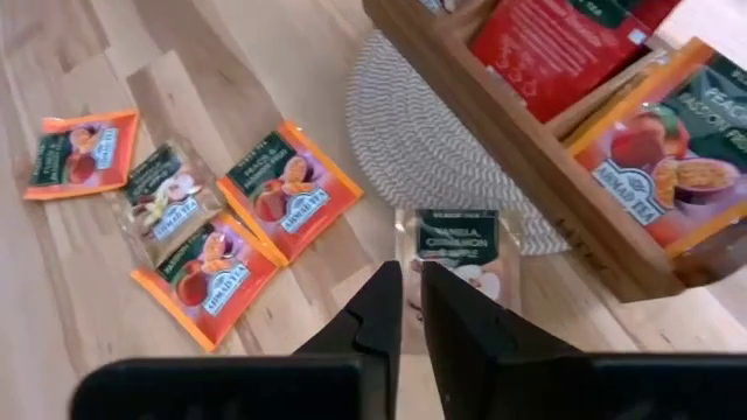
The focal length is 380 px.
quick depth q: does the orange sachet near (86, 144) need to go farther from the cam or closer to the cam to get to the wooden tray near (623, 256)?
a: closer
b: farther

a

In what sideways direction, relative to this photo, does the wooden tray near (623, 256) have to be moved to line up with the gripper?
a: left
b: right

a

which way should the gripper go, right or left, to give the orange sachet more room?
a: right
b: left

a

